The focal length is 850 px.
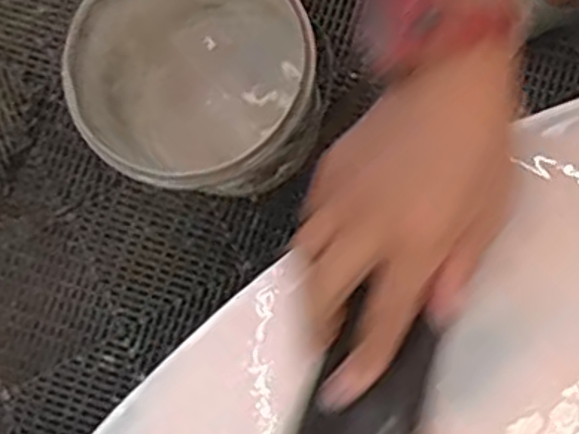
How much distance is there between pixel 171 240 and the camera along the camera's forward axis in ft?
4.287

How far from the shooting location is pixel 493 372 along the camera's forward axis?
44.2 cm

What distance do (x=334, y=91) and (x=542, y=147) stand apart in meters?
0.807

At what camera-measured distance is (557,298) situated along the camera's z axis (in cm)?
44.6

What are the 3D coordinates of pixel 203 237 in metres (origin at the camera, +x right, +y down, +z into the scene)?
(-0.122, 0.027, 1.296)

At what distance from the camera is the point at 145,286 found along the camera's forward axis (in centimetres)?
130.3

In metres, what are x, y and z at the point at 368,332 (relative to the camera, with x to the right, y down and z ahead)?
(0.042, 0.057, 0.433)

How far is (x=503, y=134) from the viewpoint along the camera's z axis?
41.7 centimetres

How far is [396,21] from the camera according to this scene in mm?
402

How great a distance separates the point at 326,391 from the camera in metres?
0.448

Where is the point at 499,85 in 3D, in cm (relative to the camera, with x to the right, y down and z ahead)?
(10.5, -6.6, 41.0)

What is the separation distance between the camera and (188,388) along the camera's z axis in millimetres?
512

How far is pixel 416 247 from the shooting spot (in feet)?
1.352

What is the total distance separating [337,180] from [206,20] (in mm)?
828
